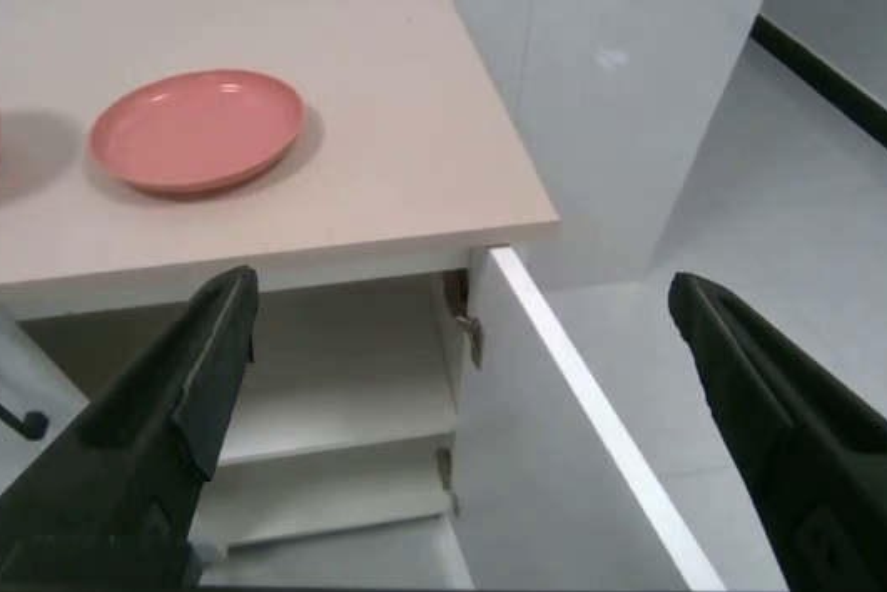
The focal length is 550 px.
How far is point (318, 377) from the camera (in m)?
0.72
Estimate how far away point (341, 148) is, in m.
0.44
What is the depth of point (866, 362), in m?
1.21
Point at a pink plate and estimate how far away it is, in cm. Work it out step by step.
Pixel: (201, 131)
Edges: (91, 155), (303, 108)
Size in pixels = sqrt((303 - 91)^2 + (155 - 108)^2) = 217 px
True size: about 16.7 cm
Distance from the camera = focal length * true size / size in pixels = 550 * 16.7 / 217 = 42.3 cm
